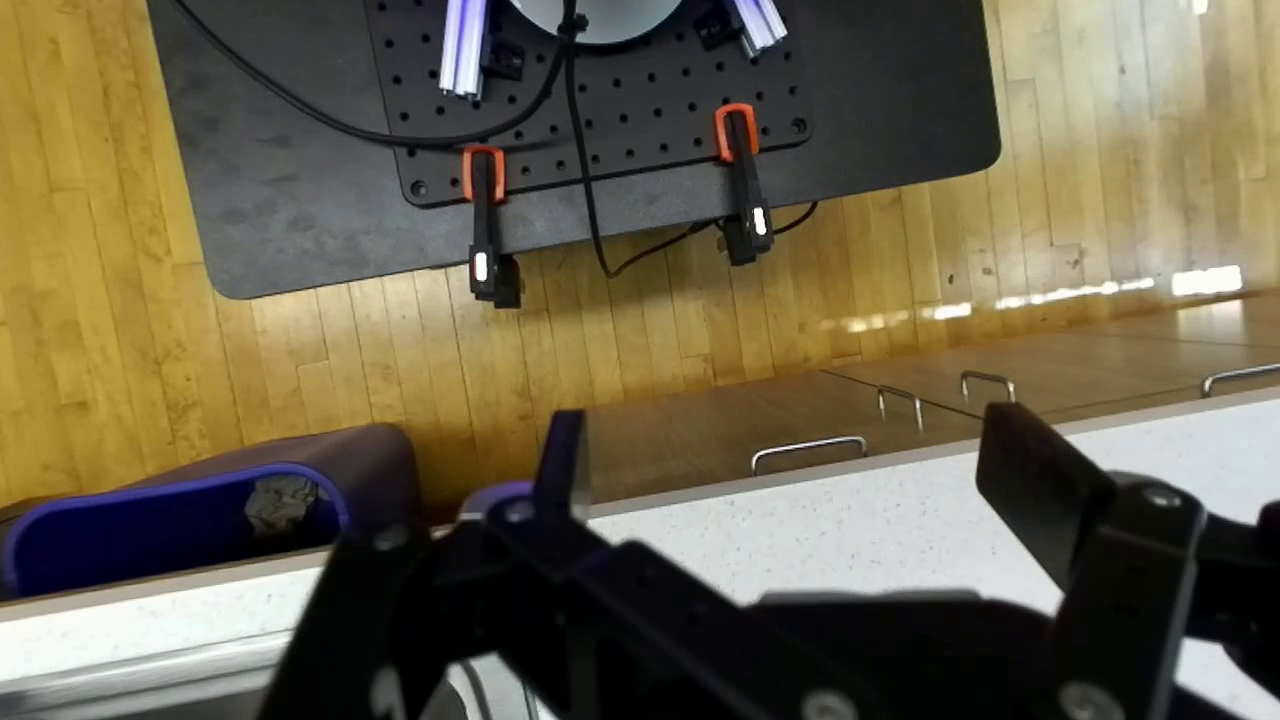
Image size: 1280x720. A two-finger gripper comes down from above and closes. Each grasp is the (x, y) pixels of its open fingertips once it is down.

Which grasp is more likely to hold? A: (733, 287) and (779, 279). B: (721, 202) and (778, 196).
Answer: B

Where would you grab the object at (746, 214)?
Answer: [[720, 183], [766, 177]]

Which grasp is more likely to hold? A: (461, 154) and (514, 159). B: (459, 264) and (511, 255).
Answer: B

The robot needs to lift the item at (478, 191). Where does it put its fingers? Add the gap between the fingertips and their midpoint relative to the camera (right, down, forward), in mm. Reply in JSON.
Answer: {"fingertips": [[461, 222], [514, 223]], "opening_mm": 38, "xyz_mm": [-114, -102, 536]}

